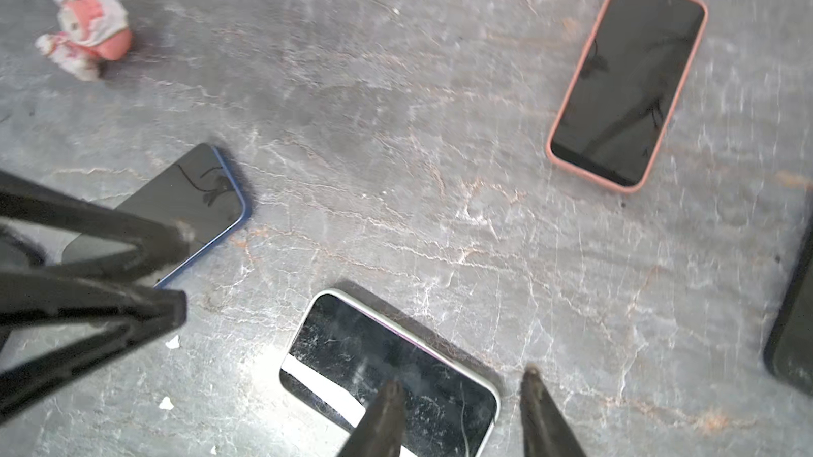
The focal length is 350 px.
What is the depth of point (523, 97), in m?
0.269
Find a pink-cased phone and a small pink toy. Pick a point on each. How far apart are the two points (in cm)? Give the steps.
Pink-cased phone: pixel (625, 85), depth ~ 25.4 cm
Small pink toy: pixel (88, 31), depth ~ 26.3 cm
Gap in the image plane ~ 40.8 cm
Depth gap = 26.3 - 25.4 = 0.9 cm
Straight-line distance = sqrt(gap in the image plane**2 + depth gap**2) = sqrt(40.8**2 + 0.9**2) = 40.8 cm
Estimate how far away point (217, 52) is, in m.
0.292
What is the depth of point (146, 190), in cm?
27.1
